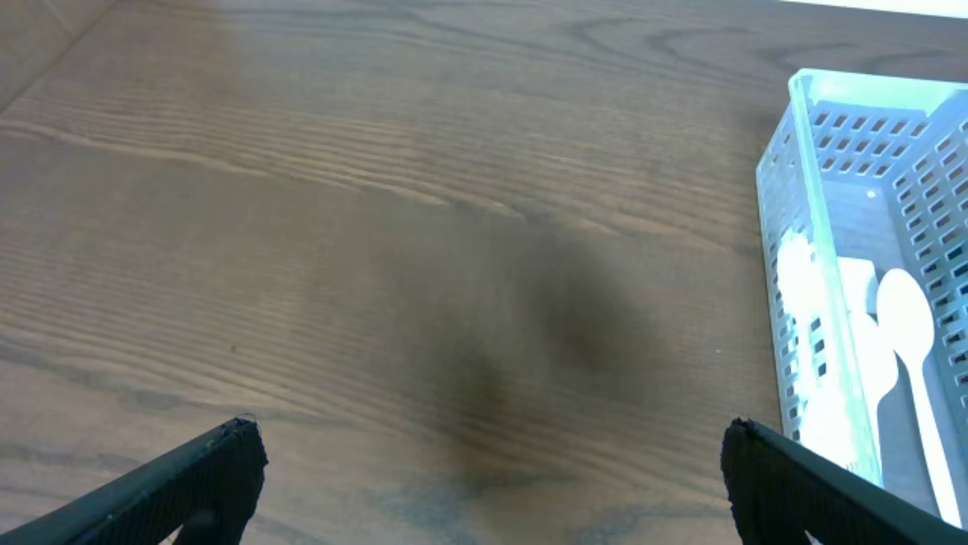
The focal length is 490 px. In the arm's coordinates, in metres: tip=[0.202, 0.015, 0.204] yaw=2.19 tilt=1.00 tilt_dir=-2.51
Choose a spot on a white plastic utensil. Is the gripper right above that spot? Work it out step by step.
White plastic utensil: at (874, 355)
Spot straight below the gripper: (486, 526)
Offset right in the image ≈ 0.253 m
Offset up in the image ≈ 0.101 m
Image right, in the arm's axes = (cos(yaw), sin(yaw)) = (cos(2.19), sin(2.19)) = (-0.580, 0.814)
Image up, in the arm's axes = (-sin(yaw), cos(yaw)) = (-0.814, -0.580)
Move = offset right × image right + offset up × image up = 0.253 × (-0.580, 0.814) + 0.101 × (-0.814, -0.580) = (-0.229, 0.147) m
Target = tip + move = (0.202, 0.015) + (-0.229, 0.147) = (-0.027, 0.162) m
Distance to move = √((-0.229)² + 0.147²) = 0.272 m
Lined up (within 0.02 m)? 0.272 ≥ 0.02, so no
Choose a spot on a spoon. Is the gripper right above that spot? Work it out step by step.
Spoon: at (905, 318)
Spot straight below the gripper: (486, 526)
Offset right in the image ≈ 0.276 m
Offset up in the image ≈ 0.124 m
Image right, in the arm's axes = (cos(yaw), sin(yaw)) = (cos(2.19), sin(2.19)) = (-0.580, 0.814)
Image up, in the arm's axes = (-sin(yaw), cos(yaw)) = (-0.814, -0.580)
Move = offset right × image right + offset up × image up = 0.276 × (-0.580, 0.814) + 0.124 × (-0.814, -0.580) = (-0.261, 0.153) m
Target = tip + move = (0.202, 0.015) + (-0.261, 0.153) = (-0.059, 0.168) m
Distance to move = √((-0.261)² + 0.153²) = 0.303 m
Lined up (within 0.02 m)? 0.303 ≥ 0.02, so no
